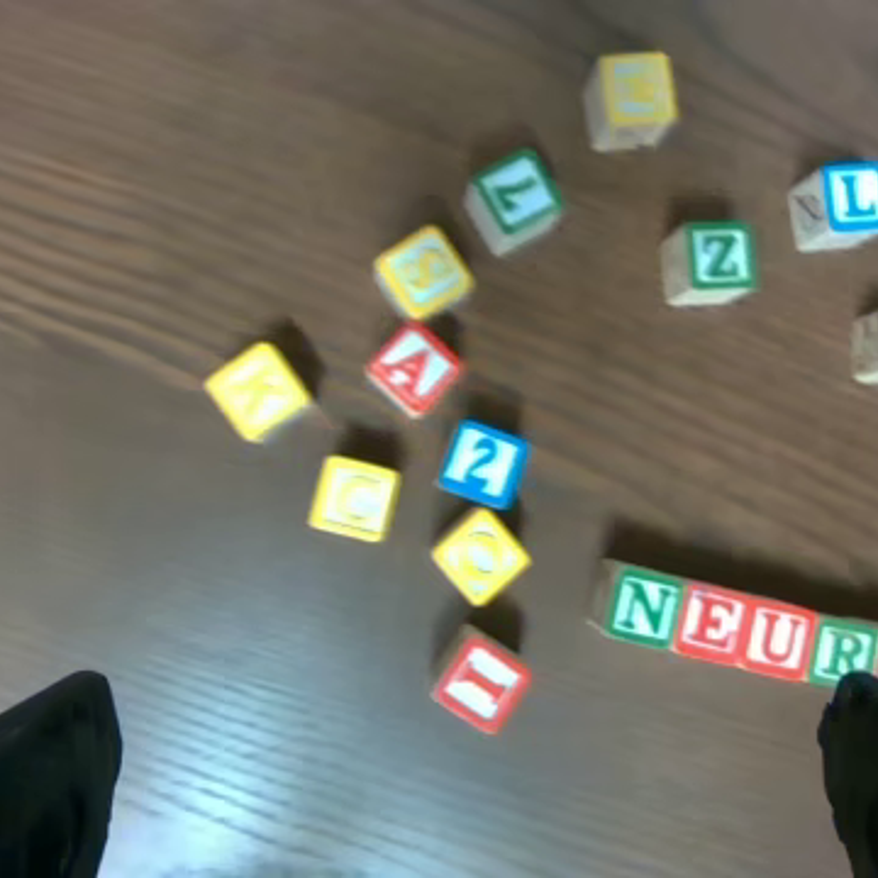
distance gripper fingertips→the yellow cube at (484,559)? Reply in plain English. I estimate 231 mm.
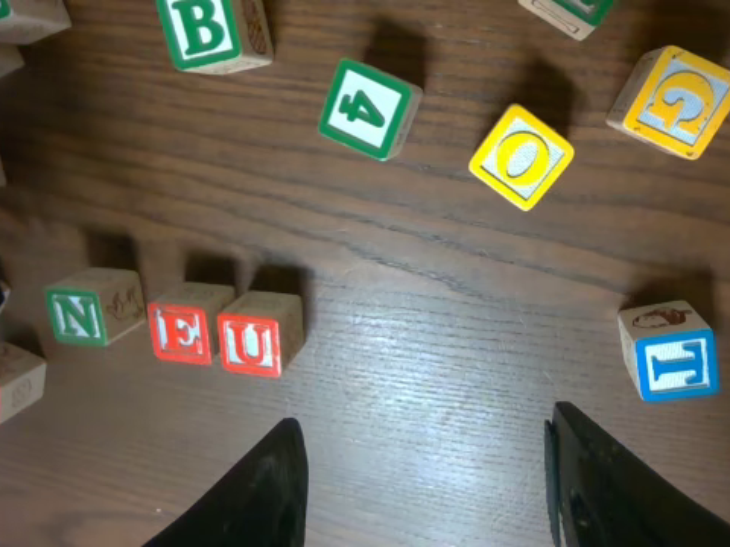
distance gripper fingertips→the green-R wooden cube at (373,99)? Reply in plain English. I estimate 135 mm.
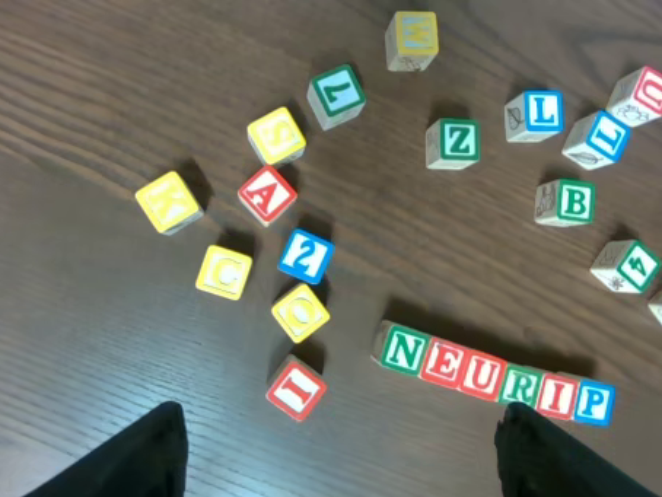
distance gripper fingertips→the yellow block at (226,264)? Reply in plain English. I estimate 228 mm.
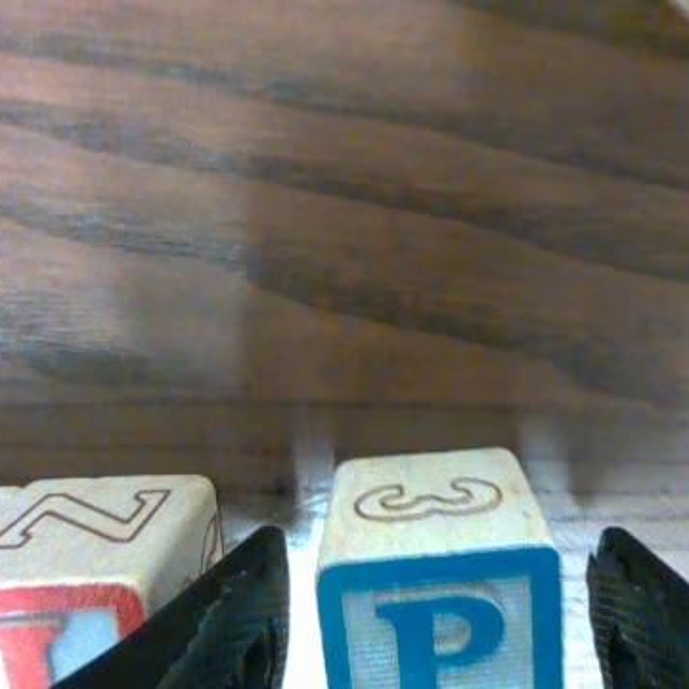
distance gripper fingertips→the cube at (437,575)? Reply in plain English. I estimate 23 mm.
